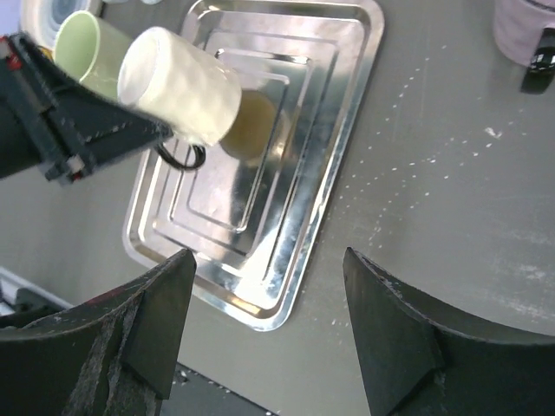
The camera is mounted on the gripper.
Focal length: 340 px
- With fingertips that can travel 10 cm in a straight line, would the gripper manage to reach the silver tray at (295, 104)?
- no
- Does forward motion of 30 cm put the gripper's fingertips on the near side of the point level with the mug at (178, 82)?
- no
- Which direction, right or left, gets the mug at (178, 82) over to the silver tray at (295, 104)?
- right
